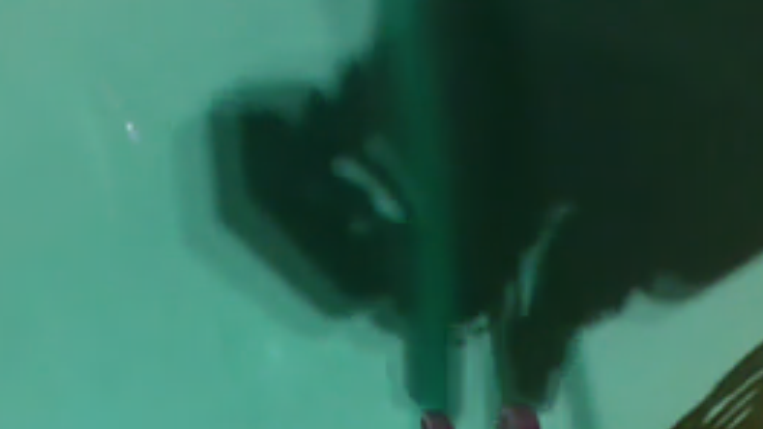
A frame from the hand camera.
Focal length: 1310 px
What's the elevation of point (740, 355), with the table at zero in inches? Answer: Approx. 0.0 in.
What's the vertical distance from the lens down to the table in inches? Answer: Approx. 11.1 in.
